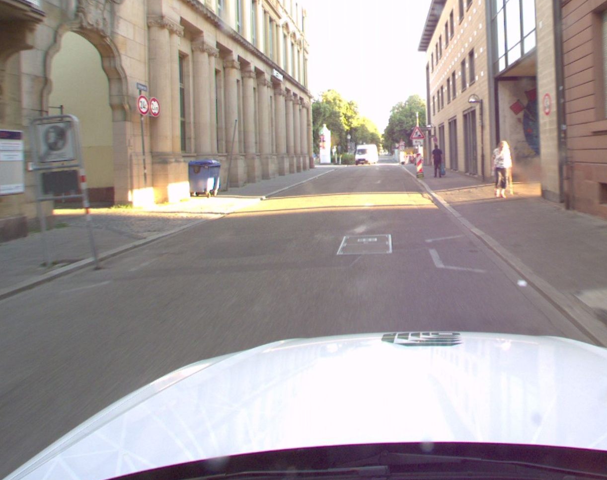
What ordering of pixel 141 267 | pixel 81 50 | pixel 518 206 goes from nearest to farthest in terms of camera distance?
pixel 141 267 < pixel 518 206 < pixel 81 50

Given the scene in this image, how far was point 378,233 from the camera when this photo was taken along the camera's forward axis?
30.1 feet

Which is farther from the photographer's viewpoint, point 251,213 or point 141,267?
point 251,213

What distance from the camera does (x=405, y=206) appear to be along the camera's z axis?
13274 mm

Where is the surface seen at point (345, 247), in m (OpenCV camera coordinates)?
(0.75, 0.13, 8.03)

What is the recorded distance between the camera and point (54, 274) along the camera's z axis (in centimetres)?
794

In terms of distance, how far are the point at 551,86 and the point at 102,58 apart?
13.8 metres

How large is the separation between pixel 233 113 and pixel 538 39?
1558 cm

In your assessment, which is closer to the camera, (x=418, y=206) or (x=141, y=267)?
(x=141, y=267)

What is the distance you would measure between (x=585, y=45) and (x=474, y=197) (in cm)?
637

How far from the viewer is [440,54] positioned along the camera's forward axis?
106 feet

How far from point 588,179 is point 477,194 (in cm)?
603

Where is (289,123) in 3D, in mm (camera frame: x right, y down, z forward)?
(-925, -8779, 37152)

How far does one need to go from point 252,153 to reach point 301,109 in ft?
56.4

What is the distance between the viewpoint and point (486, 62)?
1747cm

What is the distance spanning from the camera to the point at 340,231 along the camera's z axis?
9.56 meters

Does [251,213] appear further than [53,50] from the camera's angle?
Yes

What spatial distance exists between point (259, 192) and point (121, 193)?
6603 millimetres

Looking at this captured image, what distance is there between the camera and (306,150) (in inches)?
1695

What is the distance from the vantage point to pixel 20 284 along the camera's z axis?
7.55m

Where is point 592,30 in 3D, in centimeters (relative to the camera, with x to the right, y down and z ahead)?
(561, -395, 796)

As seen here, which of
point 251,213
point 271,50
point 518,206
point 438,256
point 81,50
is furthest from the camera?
point 271,50

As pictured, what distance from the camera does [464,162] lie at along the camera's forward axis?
24342 mm
